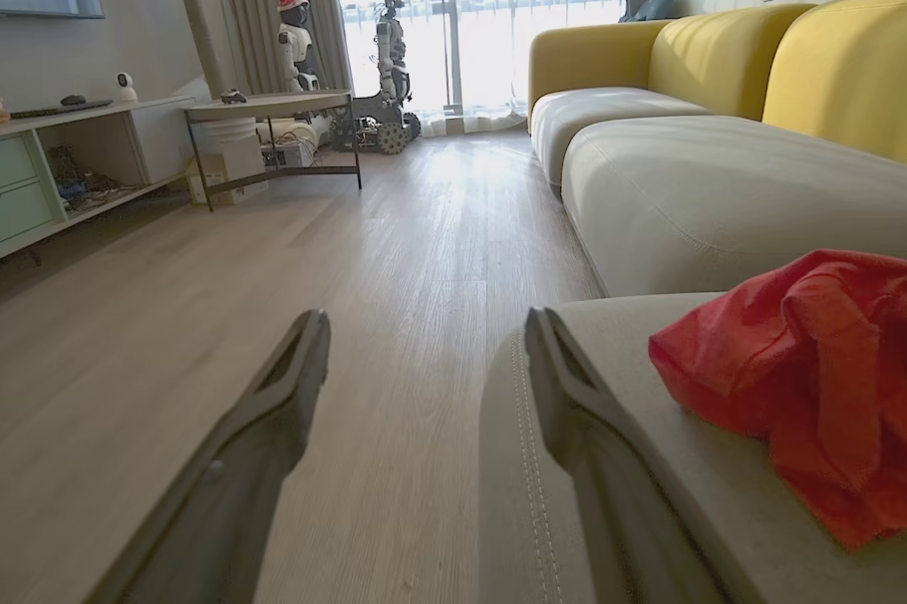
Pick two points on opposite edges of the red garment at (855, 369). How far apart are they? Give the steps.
Actual span ≈ 13.9 cm
Opposite edges: (855, 252), (855, 548)
Span in pixels = 548 − 252 = 296 px
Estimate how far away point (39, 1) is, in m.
1.946
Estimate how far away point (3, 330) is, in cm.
135.0
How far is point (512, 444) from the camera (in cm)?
38.6
